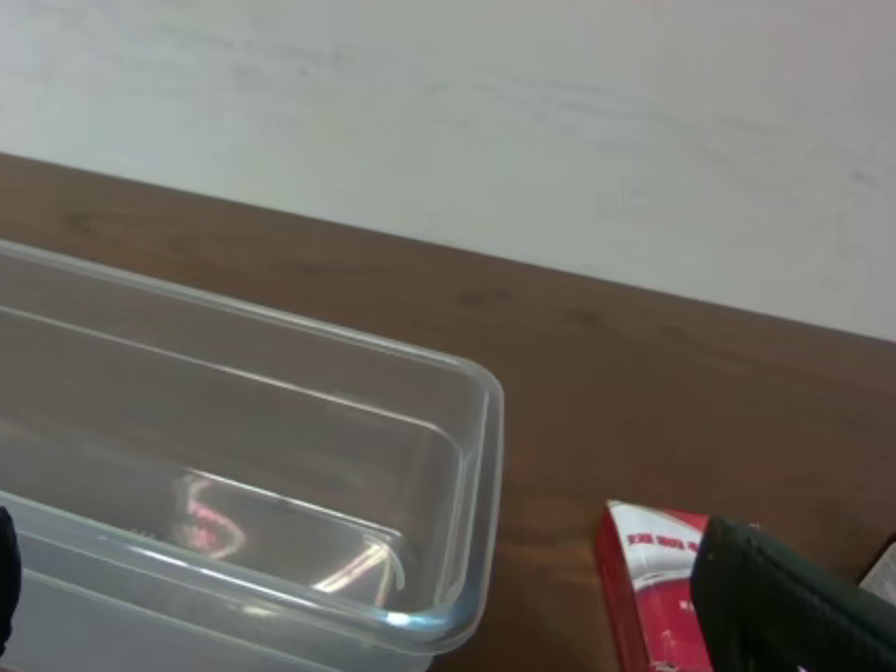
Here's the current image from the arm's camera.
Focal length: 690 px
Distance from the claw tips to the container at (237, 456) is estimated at 25.7 cm.
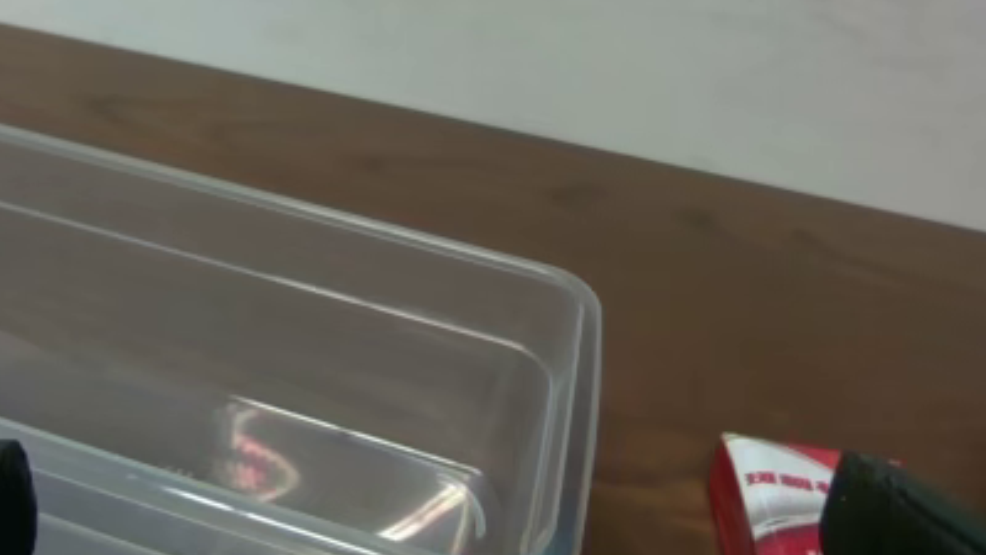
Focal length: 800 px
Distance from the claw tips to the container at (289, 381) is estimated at 25.7 cm.
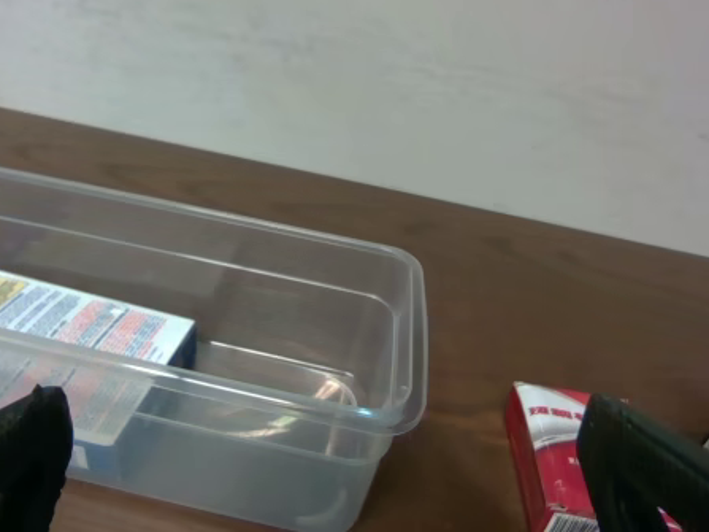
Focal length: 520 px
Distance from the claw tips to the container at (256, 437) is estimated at 13.5 cm.
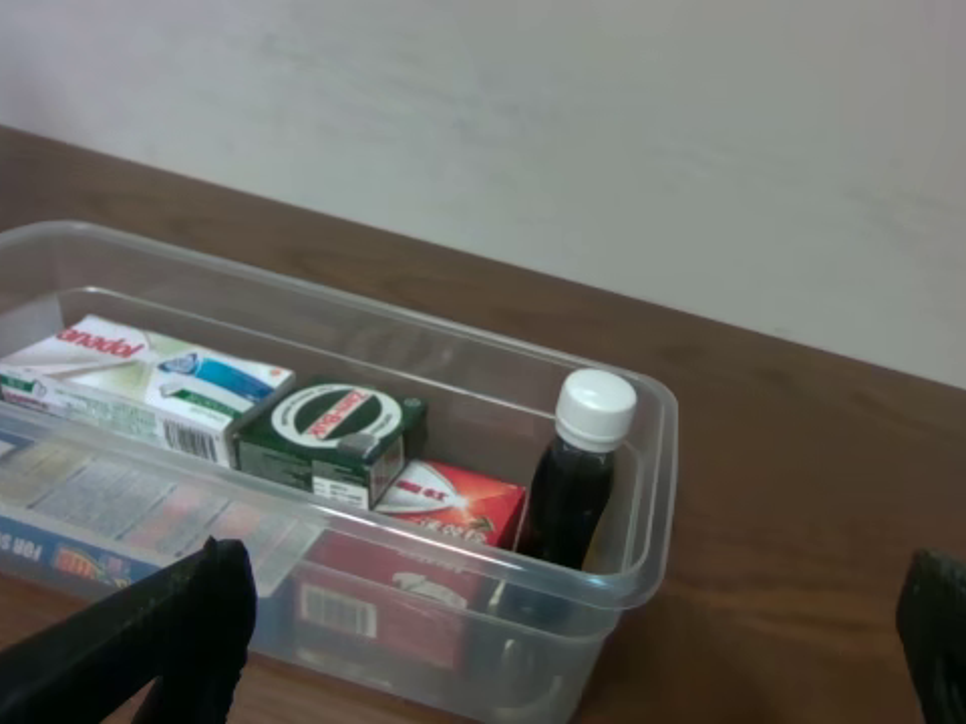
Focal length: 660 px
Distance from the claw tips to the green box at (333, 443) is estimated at 20.8 cm.
